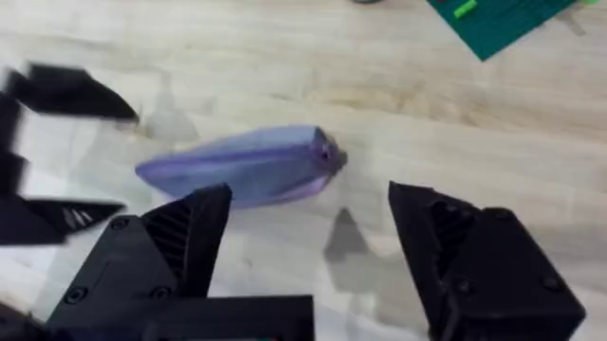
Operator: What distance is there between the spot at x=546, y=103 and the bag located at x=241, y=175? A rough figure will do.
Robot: about 0.32 meters
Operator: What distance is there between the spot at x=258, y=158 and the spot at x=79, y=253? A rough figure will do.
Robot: about 0.34 meters
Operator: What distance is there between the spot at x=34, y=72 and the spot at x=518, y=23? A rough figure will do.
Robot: about 0.50 meters
